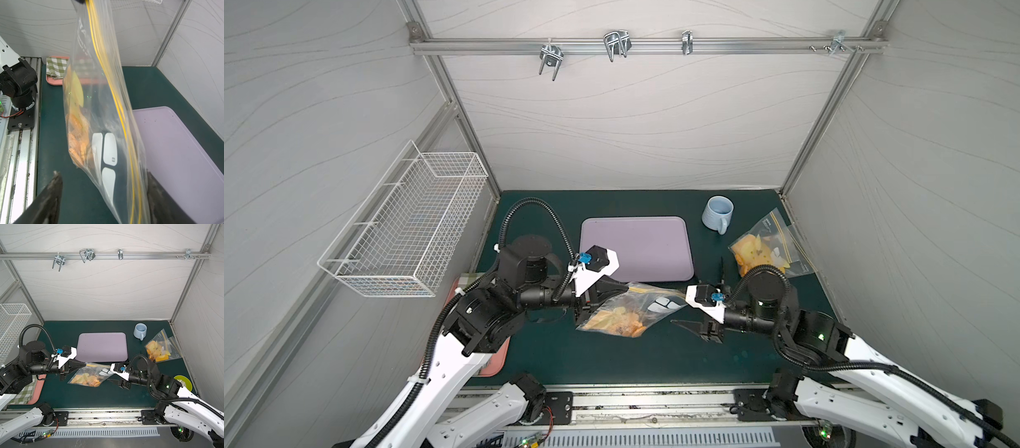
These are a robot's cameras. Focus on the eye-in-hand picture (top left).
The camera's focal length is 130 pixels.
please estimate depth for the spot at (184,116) Seen from the camera, the spot at (184,116) lies at a depth of 641 mm.
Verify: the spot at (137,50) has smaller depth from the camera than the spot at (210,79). Nope.
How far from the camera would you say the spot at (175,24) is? The distance from the camera to the spot at (175,24) is 747 mm.
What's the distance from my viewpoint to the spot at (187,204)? Along the camera's viewing axis, the spot at (187,204) is 378 mm out.
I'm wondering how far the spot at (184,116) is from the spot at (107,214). As the crow flies, the spot at (107,214) to the spot at (184,116) is 533 mm.
